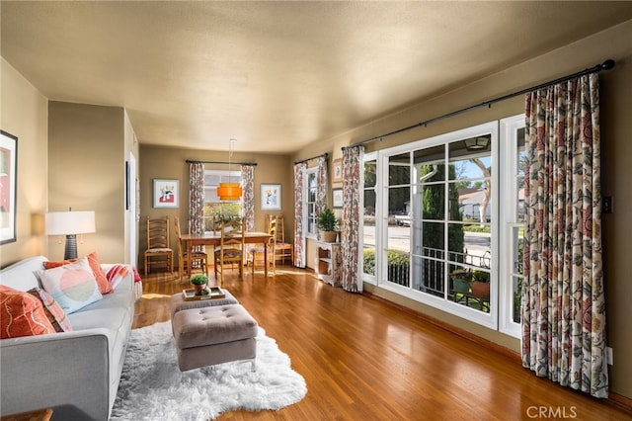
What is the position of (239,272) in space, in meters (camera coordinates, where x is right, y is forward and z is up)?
(-1.46, 7.21, -1.18)

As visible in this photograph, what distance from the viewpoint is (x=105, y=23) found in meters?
2.47

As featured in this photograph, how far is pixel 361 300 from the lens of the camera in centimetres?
537

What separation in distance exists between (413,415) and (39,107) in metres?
4.59

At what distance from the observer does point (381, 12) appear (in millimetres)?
2311

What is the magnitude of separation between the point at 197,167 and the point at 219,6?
20.0ft

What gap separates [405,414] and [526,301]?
1.42 metres

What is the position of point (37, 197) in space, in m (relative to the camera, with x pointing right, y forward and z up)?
(-2.93, 3.96, 0.14)

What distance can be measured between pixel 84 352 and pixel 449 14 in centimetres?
286

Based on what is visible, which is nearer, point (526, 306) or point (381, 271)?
point (526, 306)

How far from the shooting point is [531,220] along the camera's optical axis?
9.96ft

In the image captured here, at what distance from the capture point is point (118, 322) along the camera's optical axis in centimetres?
284

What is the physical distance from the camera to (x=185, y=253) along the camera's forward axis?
7707 mm

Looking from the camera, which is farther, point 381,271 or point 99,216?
point 381,271

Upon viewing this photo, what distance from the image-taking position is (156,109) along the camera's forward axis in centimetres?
473

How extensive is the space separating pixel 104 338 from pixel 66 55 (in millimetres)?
2331

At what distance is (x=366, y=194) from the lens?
5.88 meters

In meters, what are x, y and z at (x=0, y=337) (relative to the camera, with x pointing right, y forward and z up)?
(-1.63, 1.95, -0.66)

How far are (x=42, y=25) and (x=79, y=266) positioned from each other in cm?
196

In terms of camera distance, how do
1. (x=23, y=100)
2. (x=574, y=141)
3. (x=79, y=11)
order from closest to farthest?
1. (x=79, y=11)
2. (x=574, y=141)
3. (x=23, y=100)

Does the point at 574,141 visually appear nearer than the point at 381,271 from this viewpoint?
Yes

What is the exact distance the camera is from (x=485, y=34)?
264cm

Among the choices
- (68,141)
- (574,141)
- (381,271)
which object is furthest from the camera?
(381,271)
